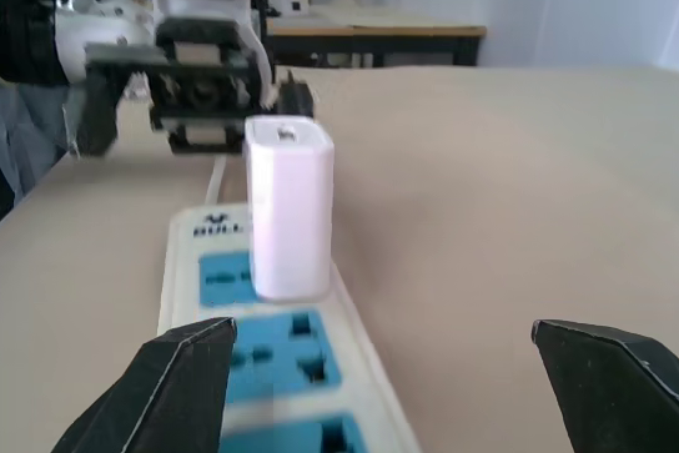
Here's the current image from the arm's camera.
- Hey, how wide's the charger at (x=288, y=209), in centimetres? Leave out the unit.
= 2.5
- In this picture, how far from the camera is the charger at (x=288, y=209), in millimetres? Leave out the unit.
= 149
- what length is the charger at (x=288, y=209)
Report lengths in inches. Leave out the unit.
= 2.4
